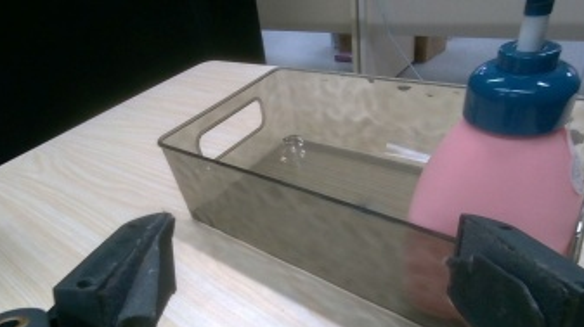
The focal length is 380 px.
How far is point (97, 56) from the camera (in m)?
1.028
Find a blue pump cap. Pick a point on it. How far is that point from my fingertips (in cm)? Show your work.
Where the fingertips would meet: at (306, 229), depth: about 11.2 cm
Blue pump cap: at (525, 83), depth: about 13.5 cm
Ahead = object depth - fingertip depth = 13.5 - 11.2 = 2.3 cm
Right of the fingertips: about 8.1 cm
Down from the fingertips: about -5.1 cm
Distance = sqrt(ahead^2 + right^2 + down^2) = sqrt(2.3^2 + 8.1^2 + (-5.1)^2) = 9.8 cm
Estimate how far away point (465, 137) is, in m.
0.156
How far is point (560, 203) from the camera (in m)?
0.147
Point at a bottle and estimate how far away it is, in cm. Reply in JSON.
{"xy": [499, 175], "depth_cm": 14.7}
